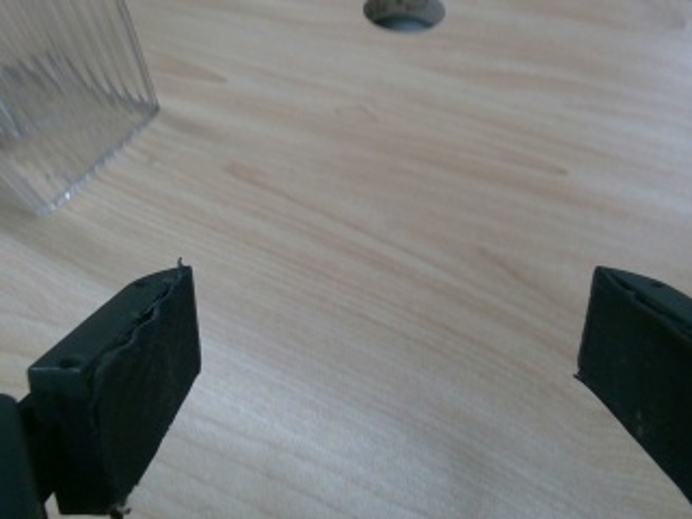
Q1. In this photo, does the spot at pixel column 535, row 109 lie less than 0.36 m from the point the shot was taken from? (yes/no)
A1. yes

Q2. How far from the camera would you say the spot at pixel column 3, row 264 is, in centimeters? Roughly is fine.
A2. 19 cm

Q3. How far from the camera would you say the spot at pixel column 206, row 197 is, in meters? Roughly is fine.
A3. 0.20 m

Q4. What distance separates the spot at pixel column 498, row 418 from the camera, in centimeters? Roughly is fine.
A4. 15 cm

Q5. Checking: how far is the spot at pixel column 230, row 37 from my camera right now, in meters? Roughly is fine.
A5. 0.27 m

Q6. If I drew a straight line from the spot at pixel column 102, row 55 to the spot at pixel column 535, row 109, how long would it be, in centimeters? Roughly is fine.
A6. 20 cm

